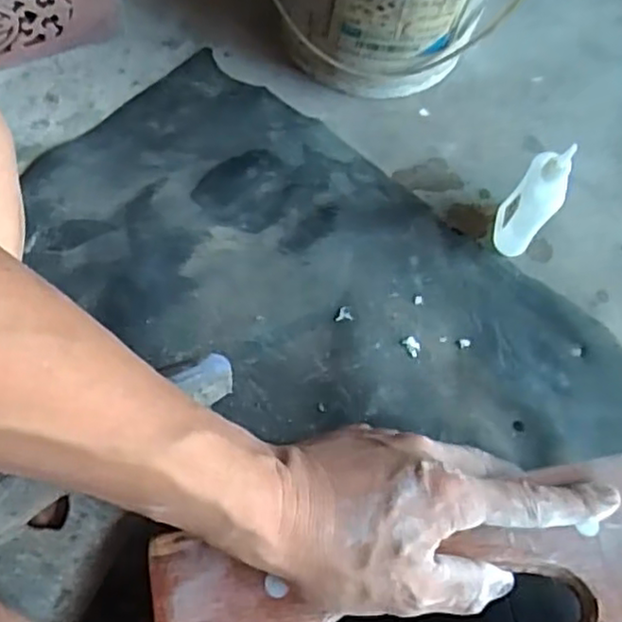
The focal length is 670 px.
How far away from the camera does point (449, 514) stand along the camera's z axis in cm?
30.2

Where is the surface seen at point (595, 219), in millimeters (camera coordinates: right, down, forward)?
(215, -72, 531)

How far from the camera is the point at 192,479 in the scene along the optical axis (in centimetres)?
24.7

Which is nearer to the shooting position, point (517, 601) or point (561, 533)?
point (561, 533)

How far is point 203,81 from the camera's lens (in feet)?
1.796

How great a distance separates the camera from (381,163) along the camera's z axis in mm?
536

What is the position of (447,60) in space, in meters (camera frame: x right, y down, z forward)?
(0.109, -0.203, 0.537)

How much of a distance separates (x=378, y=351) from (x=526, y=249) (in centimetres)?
14.6

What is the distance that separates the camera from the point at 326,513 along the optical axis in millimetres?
287

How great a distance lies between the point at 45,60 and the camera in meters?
0.535

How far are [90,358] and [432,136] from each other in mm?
404

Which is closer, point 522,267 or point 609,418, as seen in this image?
point 609,418

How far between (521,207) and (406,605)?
0.289 m

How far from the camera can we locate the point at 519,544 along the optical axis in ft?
1.097

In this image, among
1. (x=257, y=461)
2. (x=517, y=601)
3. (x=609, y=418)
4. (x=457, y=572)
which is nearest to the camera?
(x=257, y=461)

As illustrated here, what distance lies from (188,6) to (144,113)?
142mm

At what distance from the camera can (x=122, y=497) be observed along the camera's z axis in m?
0.250

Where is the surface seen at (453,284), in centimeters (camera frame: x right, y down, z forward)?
(10.2, -2.1, 49.8)

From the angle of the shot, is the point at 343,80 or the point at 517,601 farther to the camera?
the point at 343,80

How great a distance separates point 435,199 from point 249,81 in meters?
0.186

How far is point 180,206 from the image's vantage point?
48.8cm

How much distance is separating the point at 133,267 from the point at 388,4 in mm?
258

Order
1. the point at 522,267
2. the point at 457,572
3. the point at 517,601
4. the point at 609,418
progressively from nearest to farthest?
the point at 457,572
the point at 517,601
the point at 609,418
the point at 522,267
